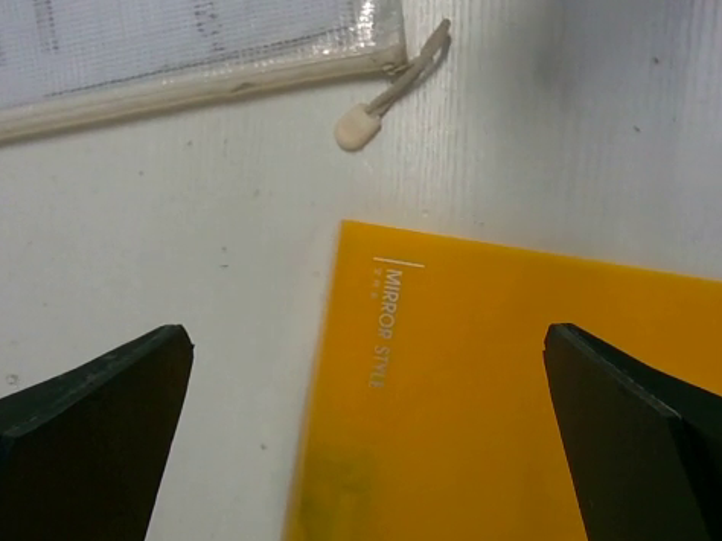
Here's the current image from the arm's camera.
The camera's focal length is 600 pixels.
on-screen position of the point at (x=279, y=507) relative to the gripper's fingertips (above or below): below
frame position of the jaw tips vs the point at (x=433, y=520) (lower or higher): higher
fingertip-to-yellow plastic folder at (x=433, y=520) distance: 15.8 centimetres
